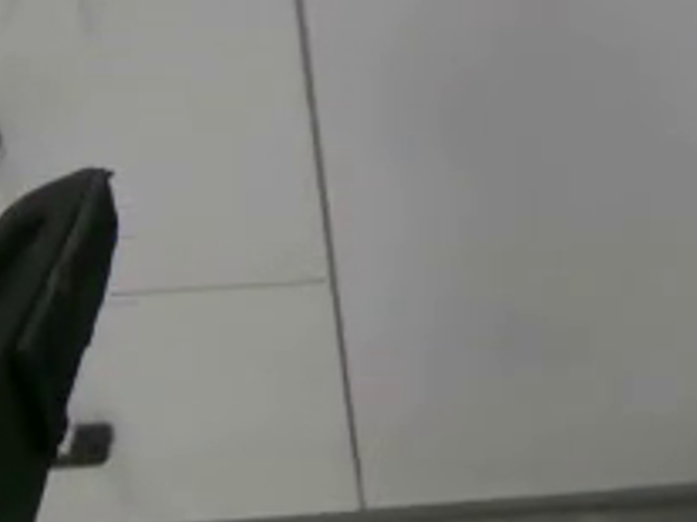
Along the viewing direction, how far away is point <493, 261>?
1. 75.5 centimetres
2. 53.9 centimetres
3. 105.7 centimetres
2. 53.9 centimetres
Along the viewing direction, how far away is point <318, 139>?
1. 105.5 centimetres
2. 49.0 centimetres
2. 49.0 centimetres
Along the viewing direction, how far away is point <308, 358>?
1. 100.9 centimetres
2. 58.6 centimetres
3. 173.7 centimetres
2. 58.6 centimetres
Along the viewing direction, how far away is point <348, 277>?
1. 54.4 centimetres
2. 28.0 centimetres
1. 54.4 centimetres
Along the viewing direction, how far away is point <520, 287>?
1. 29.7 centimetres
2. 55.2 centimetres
2. 55.2 centimetres
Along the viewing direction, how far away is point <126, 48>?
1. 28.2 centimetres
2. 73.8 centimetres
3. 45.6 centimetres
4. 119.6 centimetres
3. 45.6 centimetres
